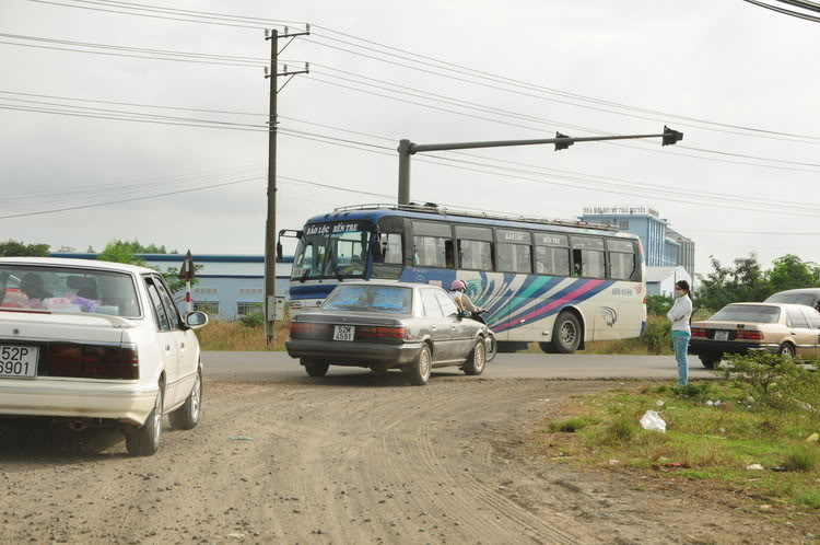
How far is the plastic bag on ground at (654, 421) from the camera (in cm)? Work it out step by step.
Edges: (639, 422), (665, 422)
True size ~ 27.6 cm
Apparent size = 665 - 639 = 26 px
Focal length ~ 1100 px
Distance from the camera = focal length * true size / apparent size = 1100 * 27.6 / 26 = 1167.7 cm
